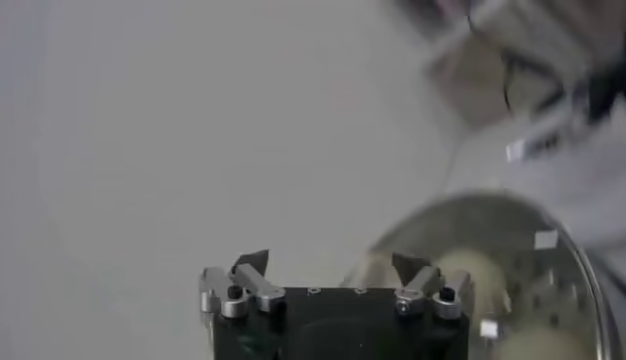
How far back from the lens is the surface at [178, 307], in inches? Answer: 18.8
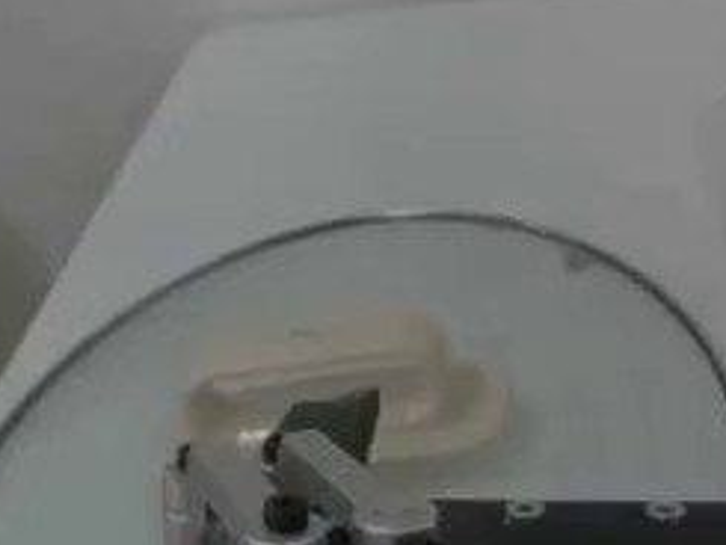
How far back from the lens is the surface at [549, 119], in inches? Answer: 19.9
